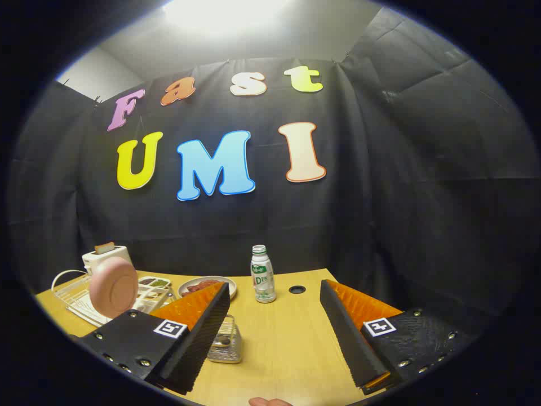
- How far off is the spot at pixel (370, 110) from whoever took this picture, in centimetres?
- 63.3 centimetres
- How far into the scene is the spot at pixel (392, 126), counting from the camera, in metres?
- 0.538 metres
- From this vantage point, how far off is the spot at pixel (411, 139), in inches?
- 18.4 inches
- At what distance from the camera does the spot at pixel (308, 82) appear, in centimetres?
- 73.1 centimetres
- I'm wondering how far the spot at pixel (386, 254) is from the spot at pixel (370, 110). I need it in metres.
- 0.708 metres
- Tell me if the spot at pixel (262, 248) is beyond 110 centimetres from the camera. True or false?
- false
